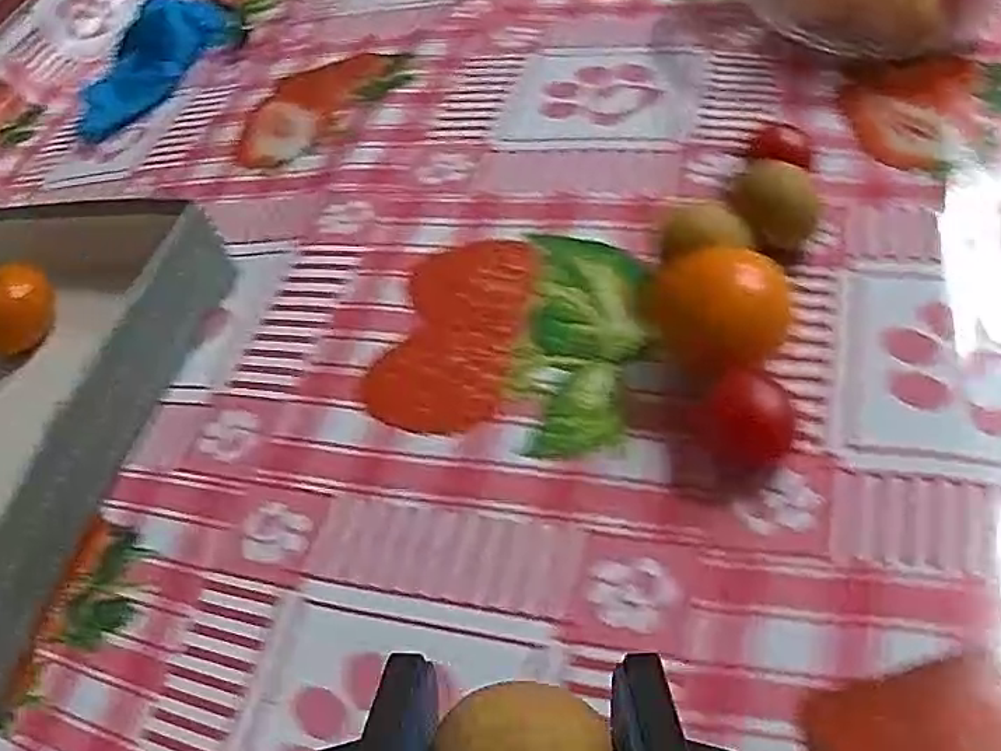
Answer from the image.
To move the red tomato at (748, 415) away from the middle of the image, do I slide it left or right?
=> Right.
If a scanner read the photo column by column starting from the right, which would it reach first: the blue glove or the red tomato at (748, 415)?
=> The red tomato.
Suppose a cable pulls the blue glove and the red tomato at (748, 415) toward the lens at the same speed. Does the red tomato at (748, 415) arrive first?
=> Yes.
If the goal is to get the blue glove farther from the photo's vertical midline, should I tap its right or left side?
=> Right.
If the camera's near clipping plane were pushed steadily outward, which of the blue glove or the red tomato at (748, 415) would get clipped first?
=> The red tomato.
